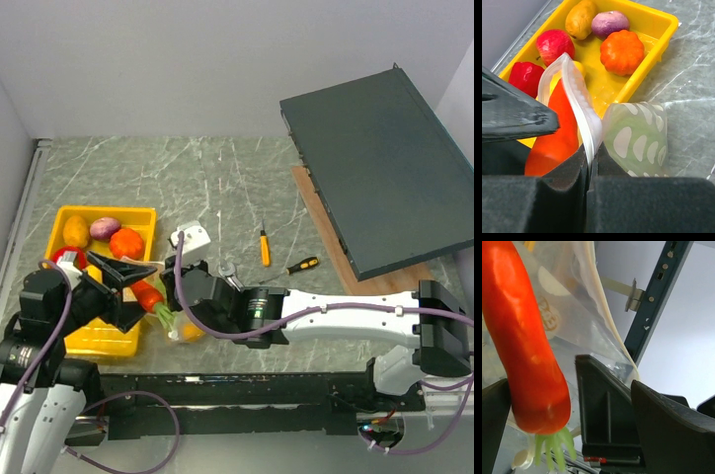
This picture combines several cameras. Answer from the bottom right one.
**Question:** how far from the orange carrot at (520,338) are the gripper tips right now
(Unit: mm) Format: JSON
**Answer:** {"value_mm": 52}

